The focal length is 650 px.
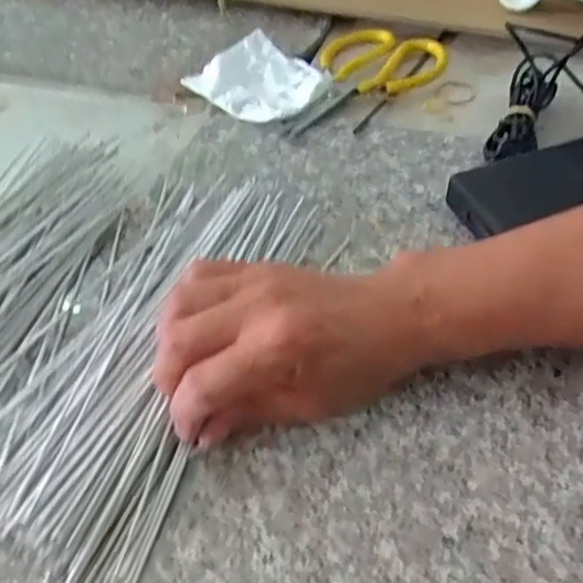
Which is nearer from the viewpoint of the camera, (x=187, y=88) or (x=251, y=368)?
(x=251, y=368)

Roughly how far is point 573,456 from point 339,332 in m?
0.132

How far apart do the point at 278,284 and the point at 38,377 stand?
0.151 meters

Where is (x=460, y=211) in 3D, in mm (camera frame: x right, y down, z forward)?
(109, -52, 422)

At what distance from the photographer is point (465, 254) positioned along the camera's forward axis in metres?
0.338

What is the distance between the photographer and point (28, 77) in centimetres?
63.0

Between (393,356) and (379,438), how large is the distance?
0.043 metres

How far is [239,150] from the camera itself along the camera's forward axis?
19.62 inches

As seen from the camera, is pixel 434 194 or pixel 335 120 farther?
pixel 335 120

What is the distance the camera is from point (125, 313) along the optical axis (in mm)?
373

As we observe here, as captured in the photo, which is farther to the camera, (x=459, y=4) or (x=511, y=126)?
(x=459, y=4)

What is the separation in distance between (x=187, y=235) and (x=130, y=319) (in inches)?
3.37

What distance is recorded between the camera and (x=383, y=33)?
0.606 metres

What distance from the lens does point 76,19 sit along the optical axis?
668mm

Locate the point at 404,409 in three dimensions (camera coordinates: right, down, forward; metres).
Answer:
(0.059, 0.061, 0.339)

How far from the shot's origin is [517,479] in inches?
12.23

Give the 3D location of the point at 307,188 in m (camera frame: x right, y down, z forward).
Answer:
(0.011, -0.074, 0.467)

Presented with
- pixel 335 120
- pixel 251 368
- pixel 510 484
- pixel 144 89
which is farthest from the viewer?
pixel 144 89

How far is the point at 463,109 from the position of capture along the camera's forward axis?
53.3cm

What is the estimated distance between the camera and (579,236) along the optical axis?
0.327 metres

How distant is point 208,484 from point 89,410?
72 millimetres

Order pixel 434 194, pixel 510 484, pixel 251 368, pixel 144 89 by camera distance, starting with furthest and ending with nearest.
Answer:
pixel 144 89
pixel 434 194
pixel 510 484
pixel 251 368

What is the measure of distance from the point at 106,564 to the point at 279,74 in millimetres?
422
